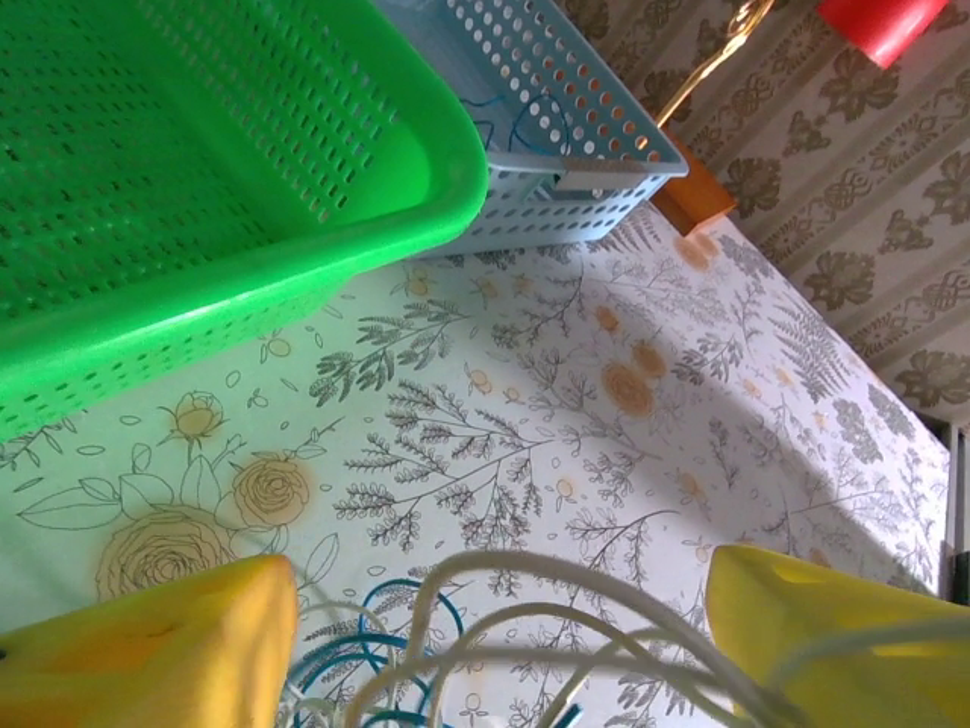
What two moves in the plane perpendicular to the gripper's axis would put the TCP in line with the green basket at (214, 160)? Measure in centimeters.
13.7cm to the left / 3.7cm up.

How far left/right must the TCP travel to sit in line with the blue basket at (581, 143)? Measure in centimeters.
6.5cm to the right.

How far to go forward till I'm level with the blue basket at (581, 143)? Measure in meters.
0.401m.

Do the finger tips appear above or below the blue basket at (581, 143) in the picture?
Below.

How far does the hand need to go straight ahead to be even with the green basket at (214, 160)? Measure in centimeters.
23.0cm.

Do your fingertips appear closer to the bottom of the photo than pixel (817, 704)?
No.

